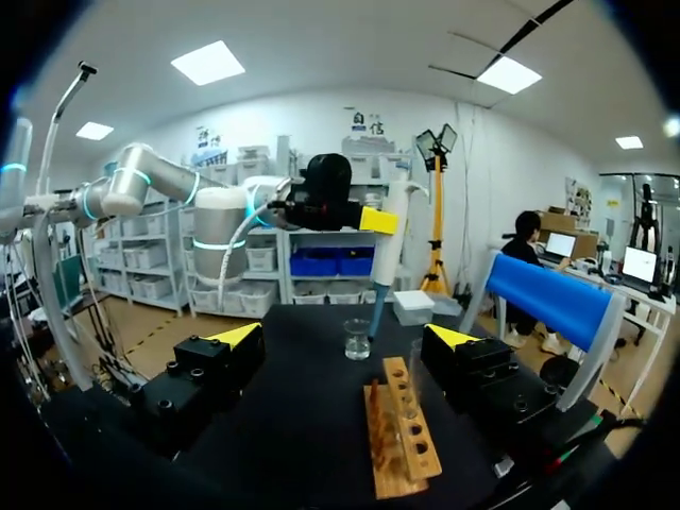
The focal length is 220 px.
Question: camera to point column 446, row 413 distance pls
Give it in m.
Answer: It's 0.285m away.

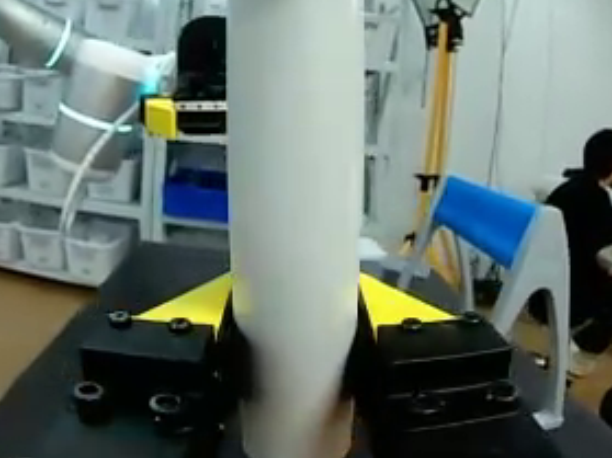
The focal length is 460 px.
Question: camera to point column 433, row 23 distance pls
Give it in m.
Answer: It's 2.296m away.

